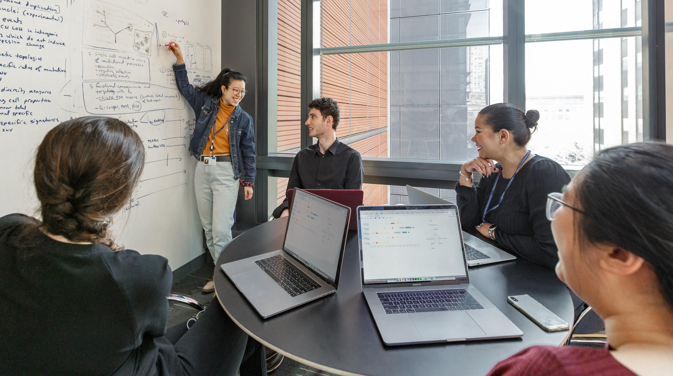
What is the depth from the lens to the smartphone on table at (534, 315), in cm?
101.8
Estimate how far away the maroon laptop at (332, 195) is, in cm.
179.4
